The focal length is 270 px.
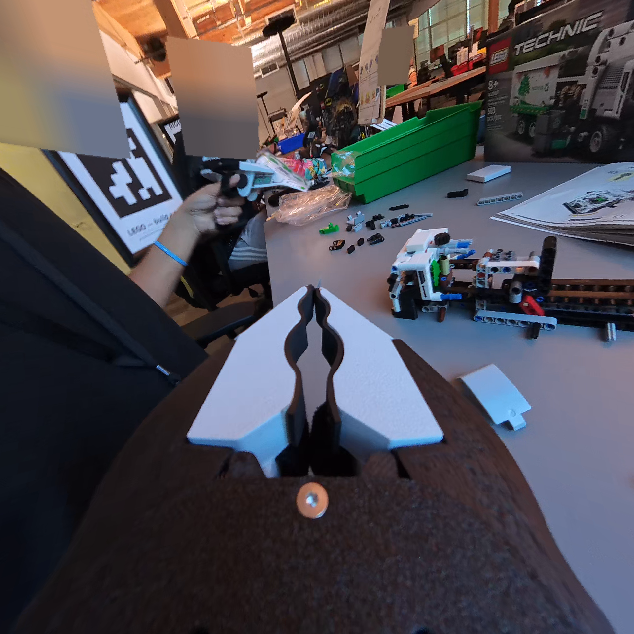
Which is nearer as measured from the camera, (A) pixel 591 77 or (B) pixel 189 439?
(B) pixel 189 439

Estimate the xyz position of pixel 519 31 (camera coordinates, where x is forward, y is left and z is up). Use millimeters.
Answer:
(404, -307, 434)

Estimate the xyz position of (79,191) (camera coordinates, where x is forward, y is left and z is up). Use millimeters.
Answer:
(479, 429, 227)

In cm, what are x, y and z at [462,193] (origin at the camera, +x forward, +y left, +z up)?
(45.3, -24.8, 21.1)

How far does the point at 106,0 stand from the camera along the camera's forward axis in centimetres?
404.3

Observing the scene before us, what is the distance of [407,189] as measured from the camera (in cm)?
59.1

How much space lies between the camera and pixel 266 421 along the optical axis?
0.222 ft

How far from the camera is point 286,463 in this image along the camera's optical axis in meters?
0.186

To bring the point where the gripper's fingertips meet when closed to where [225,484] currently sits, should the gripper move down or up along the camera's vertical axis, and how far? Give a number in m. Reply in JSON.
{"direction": "down", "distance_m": 0.048}

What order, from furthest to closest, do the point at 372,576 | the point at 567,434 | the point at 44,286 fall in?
the point at 44,286
the point at 567,434
the point at 372,576

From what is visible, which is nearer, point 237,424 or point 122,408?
point 237,424

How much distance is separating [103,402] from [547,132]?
2.263 ft

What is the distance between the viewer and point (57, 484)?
174 mm

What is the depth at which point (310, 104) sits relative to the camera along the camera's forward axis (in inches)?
103.23

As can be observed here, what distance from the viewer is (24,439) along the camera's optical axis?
0.563 ft

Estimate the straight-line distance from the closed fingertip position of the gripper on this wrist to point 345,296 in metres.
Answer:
0.197

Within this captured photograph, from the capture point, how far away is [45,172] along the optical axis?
2.441m

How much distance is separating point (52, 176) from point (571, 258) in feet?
12.204

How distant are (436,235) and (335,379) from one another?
208 millimetres

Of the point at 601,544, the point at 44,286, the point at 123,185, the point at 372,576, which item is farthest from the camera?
the point at 123,185

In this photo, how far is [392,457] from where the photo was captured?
60mm

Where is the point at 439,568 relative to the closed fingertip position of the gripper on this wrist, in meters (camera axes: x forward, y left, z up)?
(-0.111, -0.020, -0.054)

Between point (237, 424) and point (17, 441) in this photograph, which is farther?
point (17, 441)

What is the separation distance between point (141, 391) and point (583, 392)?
340 millimetres

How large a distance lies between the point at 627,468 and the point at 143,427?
216 millimetres

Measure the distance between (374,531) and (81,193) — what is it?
0.670 metres

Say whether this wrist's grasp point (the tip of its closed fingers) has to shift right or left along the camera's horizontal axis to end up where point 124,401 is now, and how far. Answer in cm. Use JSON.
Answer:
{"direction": "left", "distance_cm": 16.7}
